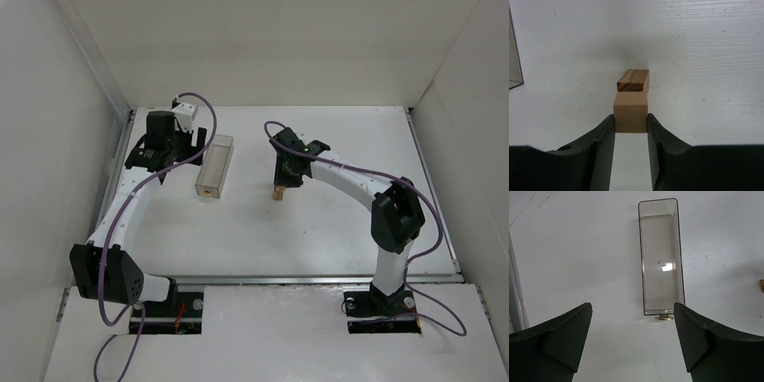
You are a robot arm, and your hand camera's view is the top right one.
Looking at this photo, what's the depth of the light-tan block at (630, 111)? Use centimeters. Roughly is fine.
14 centimeters, roughly.

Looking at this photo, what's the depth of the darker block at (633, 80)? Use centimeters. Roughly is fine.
17 centimeters, roughly.

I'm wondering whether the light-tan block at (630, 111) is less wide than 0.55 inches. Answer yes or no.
No

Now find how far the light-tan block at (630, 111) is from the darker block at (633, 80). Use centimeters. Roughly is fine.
Approximately 5 centimeters.

